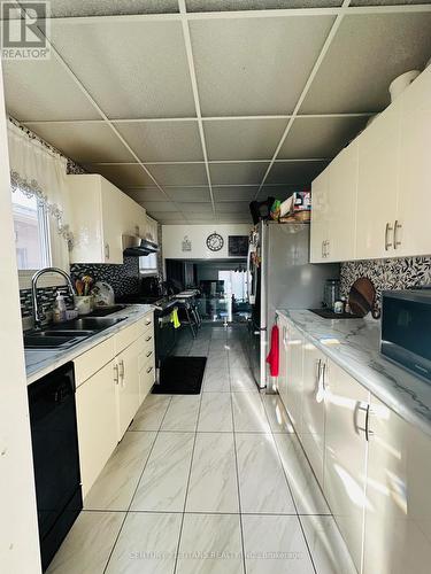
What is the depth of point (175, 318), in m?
3.429
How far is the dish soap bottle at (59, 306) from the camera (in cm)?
192.7
